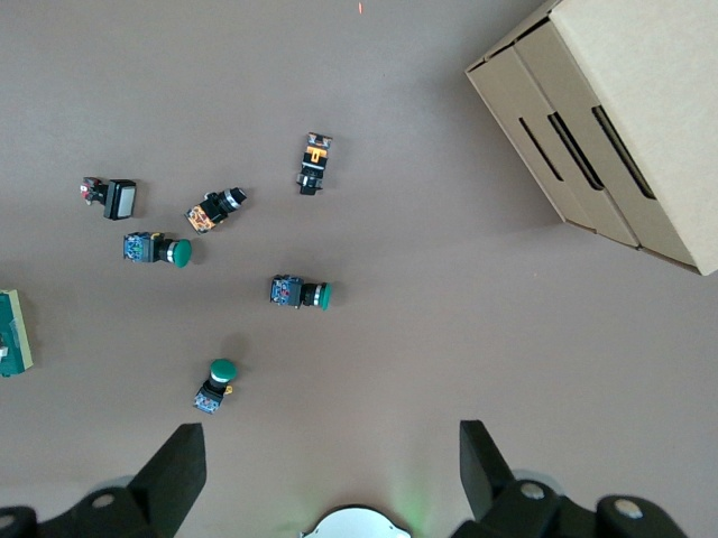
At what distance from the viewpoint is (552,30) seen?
11.91 inches

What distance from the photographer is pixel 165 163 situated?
1.837ft

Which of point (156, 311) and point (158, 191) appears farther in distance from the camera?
point (156, 311)

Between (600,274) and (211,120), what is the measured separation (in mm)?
566

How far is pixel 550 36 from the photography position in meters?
0.31

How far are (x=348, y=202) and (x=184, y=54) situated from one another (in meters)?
0.27

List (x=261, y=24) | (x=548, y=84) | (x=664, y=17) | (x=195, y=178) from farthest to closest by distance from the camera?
1. (x=195, y=178)
2. (x=261, y=24)
3. (x=548, y=84)
4. (x=664, y=17)

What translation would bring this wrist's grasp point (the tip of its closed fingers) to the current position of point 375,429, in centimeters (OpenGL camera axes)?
(3.2, -19.1, -51.7)

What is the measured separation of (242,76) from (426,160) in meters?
0.25

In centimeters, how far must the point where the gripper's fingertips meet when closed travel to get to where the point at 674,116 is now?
32.7

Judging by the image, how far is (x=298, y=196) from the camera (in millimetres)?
575

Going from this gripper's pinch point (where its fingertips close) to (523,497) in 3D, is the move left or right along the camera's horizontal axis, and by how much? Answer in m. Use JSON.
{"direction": "right", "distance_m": 0.049}

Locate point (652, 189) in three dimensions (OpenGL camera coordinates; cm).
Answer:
(22.2, 6.2, -32.9)

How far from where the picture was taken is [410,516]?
0.73 m

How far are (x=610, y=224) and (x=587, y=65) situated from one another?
20.2 centimetres

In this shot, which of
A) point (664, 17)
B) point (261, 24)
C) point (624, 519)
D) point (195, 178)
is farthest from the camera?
point (195, 178)

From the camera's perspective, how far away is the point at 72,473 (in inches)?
27.54

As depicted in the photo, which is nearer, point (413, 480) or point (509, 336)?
point (509, 336)

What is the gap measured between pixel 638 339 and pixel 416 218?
383 mm

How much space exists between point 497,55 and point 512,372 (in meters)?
0.45

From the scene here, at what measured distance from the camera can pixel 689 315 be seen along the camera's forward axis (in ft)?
2.06

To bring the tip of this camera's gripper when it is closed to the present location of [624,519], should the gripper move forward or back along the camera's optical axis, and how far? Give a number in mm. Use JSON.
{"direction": "back", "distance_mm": 73}

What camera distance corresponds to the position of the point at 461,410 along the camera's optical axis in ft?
2.21

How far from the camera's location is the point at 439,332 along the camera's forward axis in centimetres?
63.4

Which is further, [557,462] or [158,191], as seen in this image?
[557,462]

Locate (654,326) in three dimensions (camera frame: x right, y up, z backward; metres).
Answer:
(0.432, -0.083, -0.634)

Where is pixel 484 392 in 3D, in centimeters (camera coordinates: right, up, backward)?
(18.8, -18.7, -66.4)
